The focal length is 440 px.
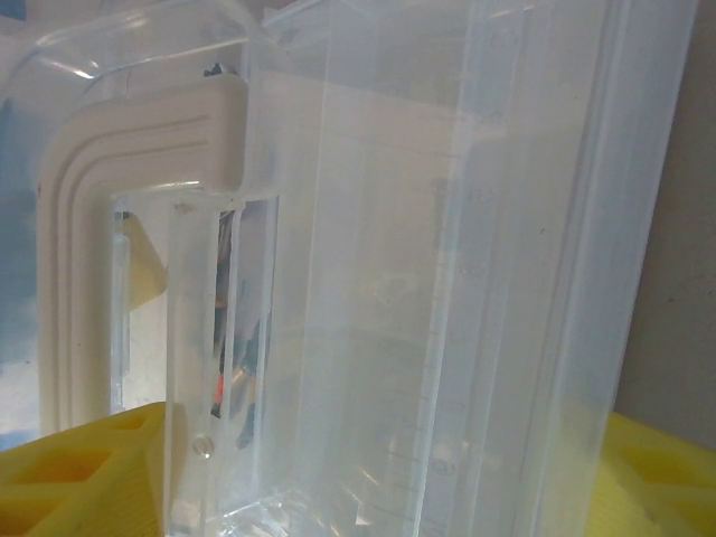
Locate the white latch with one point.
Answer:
[123, 145]

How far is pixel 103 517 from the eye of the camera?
54 millimetres

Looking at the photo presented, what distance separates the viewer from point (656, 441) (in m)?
0.072

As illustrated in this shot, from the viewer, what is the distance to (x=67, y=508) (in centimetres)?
5.9

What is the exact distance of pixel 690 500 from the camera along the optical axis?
59 millimetres

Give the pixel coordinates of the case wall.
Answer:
(448, 280)

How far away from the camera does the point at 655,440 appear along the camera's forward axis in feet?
0.238

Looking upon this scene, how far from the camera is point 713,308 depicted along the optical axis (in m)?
0.136
